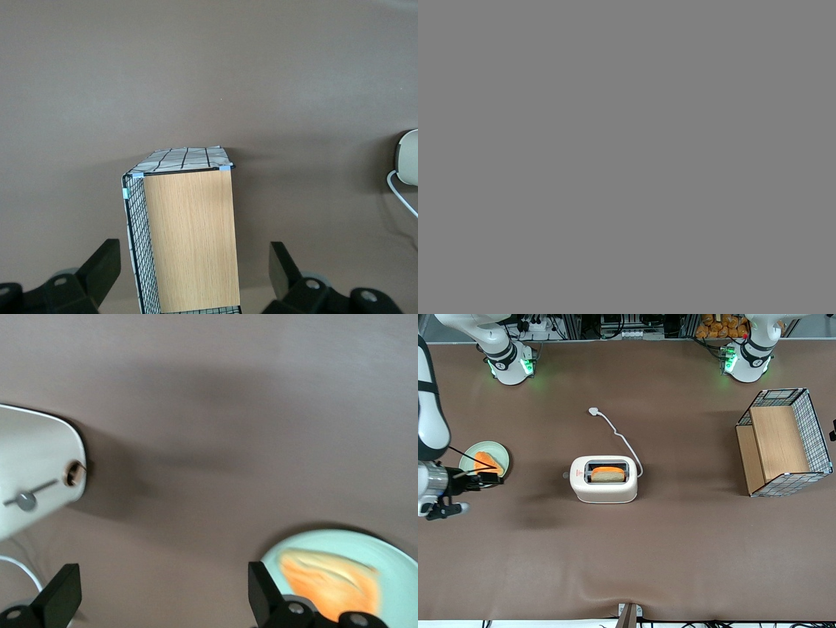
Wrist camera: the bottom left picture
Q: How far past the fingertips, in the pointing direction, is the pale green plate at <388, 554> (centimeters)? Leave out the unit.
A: 16.1
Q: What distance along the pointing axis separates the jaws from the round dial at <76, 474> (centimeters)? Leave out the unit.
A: 24.8
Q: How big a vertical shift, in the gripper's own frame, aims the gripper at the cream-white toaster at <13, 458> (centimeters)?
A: up: 3.6
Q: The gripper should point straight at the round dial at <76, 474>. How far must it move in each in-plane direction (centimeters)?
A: left: 14.5, then up: 0.5
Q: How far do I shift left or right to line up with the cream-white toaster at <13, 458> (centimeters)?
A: left: 18.5
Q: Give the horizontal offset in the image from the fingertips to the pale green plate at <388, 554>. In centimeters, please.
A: right: 24.2
